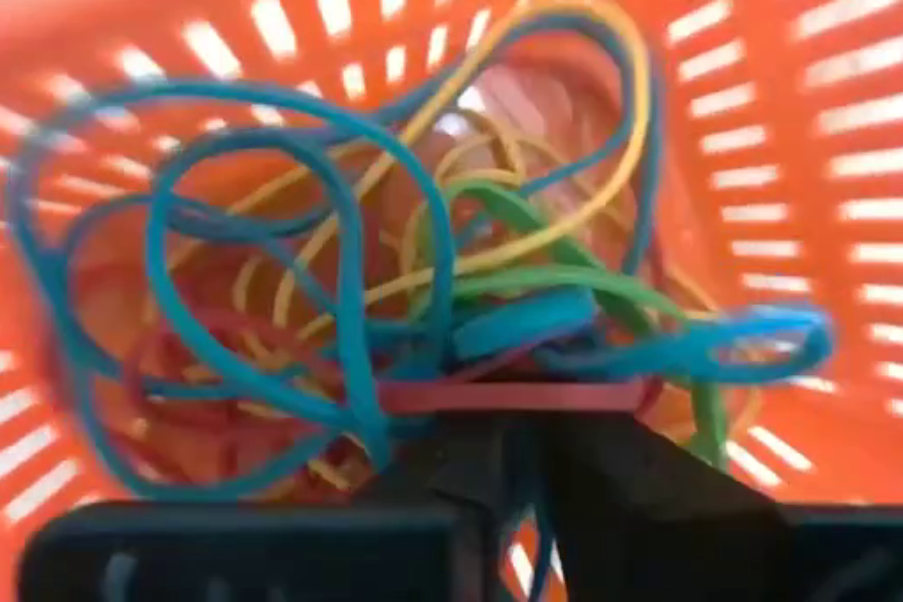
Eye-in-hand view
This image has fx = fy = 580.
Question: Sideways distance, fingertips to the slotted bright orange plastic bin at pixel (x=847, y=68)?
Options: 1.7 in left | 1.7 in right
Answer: 1.7 in right

